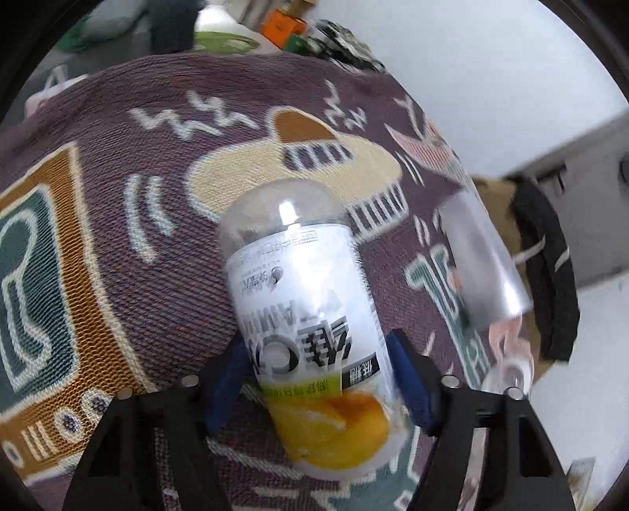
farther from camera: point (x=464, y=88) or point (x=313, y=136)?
Point (x=464, y=88), by depth.
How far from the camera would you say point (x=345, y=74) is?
It's roughly 0.232 m from the lens.
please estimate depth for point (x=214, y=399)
About 0.069 m from the camera.
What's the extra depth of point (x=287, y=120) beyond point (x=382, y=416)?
Looks like 0.104 m.
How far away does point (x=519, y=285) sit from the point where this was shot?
It's about 0.188 m away.
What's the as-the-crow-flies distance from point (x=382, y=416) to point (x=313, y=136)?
About 0.213 m.
